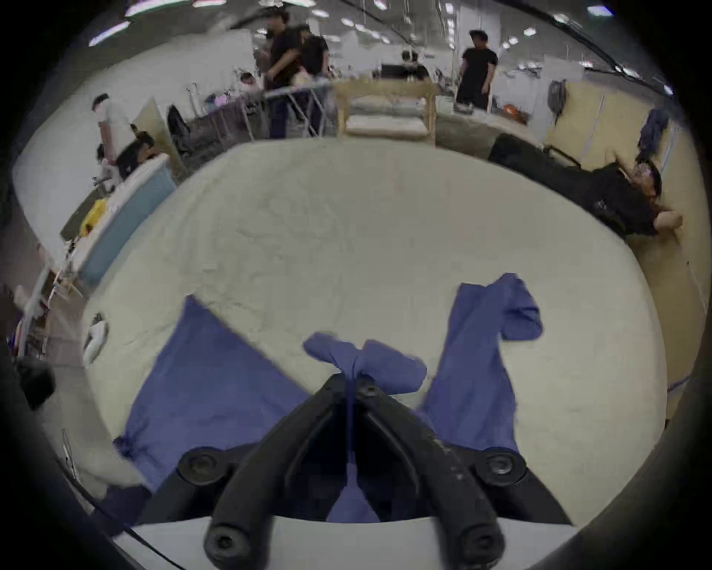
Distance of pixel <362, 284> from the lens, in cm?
30.9 cm
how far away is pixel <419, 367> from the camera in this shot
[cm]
23.6 cm
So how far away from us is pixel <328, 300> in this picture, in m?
0.297 m
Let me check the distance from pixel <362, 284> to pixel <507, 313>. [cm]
22.1 cm
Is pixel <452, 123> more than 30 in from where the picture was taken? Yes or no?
yes
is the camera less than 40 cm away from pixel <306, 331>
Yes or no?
yes
